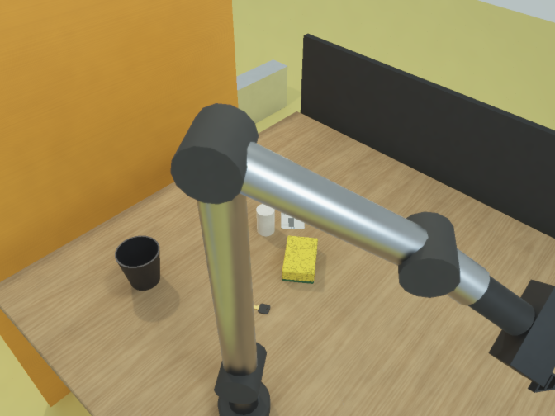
> Is the sponge at [300, 259] further back in the scene than pixel [225, 113]? Yes or no?
Yes
> pixel [328, 195] or the cylinder at [265, 220] nearer to camera
pixel [328, 195]
> Who's farther from the camera here, pixel [358, 135] or pixel [65, 340]?
pixel [358, 135]
> Report the depth value at the cup at [139, 256]. Measure in cm. Digits only.
100.5
> Guess how far pixel [10, 73] is from the lens. Measure in cm. Digits only.
110.5
> Which is closest to the camera between pixel [389, 319] and pixel [220, 389]?
pixel [220, 389]
